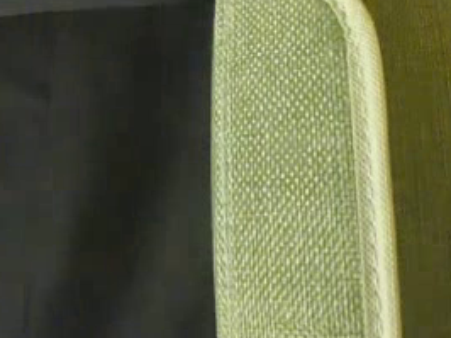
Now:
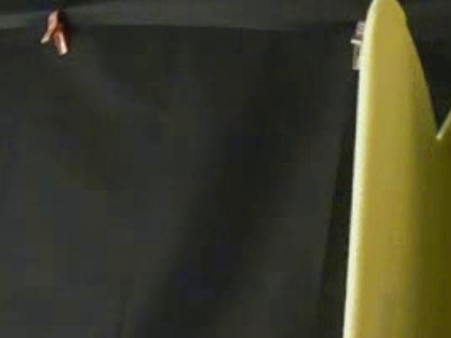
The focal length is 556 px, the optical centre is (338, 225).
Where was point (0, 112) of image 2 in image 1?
out of view
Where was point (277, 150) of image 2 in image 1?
[155, 127]
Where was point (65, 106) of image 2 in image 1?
out of view
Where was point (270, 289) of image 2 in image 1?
[164, 267]
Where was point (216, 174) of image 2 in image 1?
[99, 157]
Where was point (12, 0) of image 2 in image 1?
out of view
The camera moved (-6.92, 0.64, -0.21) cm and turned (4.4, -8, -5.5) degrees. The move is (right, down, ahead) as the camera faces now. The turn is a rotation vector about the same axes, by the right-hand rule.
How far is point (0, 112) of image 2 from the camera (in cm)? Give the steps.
Match in image 1: out of view, so can't triangulate
Depth by eye ≈ 123.7 cm
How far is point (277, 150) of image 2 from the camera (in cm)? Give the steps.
Match in image 1: (155, 127)
Lens distortion: too large to triangulate
Depth by eye ≈ 109.2 cm
